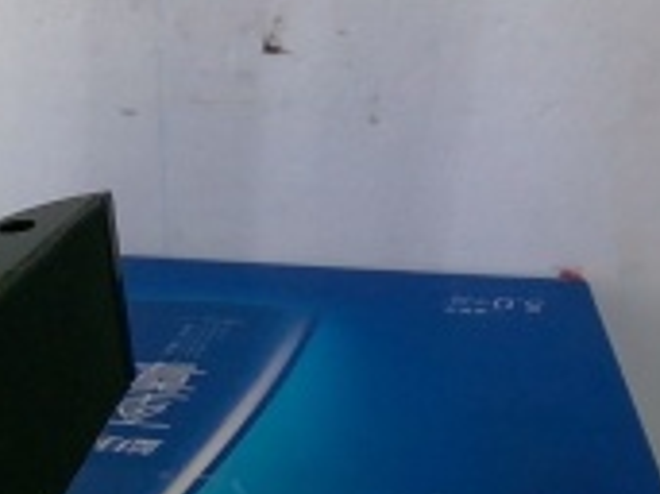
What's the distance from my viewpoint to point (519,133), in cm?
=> Close to 29.2 cm.
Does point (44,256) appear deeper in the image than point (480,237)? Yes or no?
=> No
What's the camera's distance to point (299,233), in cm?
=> It's 31.6 cm away.
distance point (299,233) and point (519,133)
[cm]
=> Roughly 8.9 cm.
